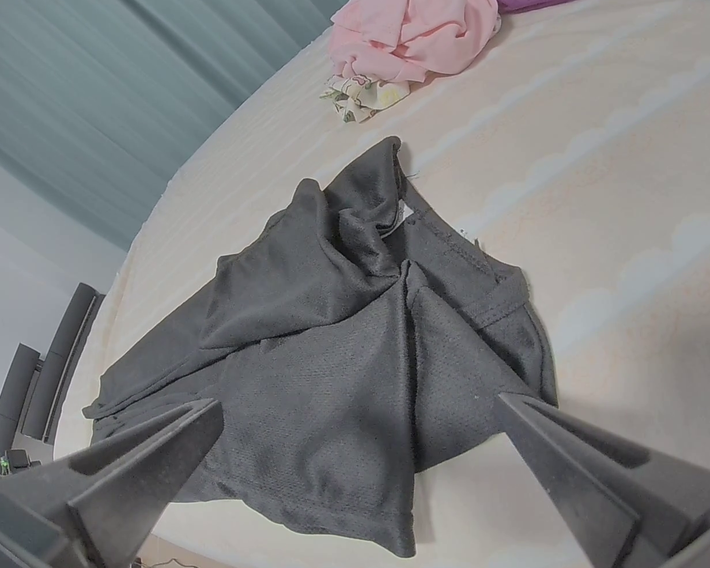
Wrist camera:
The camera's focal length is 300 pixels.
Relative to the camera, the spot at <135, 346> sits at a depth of 39.5 cm.
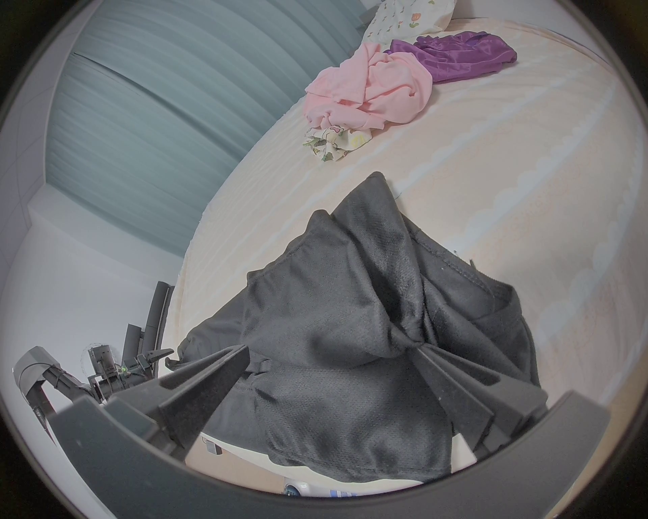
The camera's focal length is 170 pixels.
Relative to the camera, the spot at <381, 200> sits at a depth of 13.9 cm.
